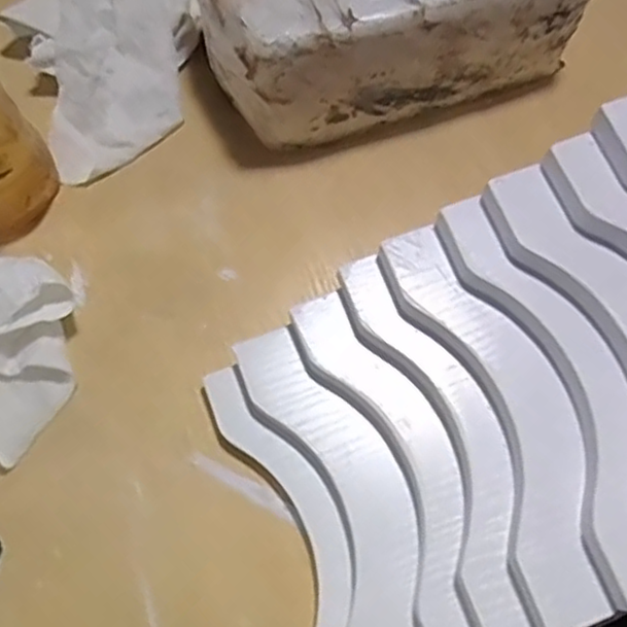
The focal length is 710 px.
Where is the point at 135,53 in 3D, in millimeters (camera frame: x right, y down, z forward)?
(-112, -164, 450)

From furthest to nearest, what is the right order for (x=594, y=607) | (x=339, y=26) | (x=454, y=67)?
1. (x=454, y=67)
2. (x=339, y=26)
3. (x=594, y=607)

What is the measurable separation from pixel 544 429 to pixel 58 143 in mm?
340

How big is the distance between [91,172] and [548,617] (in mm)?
352

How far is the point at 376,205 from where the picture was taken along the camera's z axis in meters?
0.449

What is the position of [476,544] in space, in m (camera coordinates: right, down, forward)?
(0.075, 0.106, 0.328)

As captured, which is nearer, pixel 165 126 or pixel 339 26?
pixel 339 26

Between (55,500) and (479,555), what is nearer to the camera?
(479,555)

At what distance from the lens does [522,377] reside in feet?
1.093

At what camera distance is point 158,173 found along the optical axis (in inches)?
17.69

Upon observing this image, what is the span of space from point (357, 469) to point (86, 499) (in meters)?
0.147

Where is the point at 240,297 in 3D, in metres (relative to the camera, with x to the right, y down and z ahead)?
(-0.043, -0.010, 0.425)

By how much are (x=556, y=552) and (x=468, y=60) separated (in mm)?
278

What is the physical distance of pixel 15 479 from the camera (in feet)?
1.290

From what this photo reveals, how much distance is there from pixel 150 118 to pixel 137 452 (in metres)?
0.206

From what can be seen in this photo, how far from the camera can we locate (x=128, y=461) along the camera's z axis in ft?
1.297

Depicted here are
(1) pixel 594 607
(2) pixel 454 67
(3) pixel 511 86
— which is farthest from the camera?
(3) pixel 511 86

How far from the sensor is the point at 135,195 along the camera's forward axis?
0.446 m

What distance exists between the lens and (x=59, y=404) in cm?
40.6

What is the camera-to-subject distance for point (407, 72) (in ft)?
1.330

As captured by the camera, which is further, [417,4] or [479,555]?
[417,4]

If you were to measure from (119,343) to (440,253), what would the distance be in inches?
7.67

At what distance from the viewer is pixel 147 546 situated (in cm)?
38.1
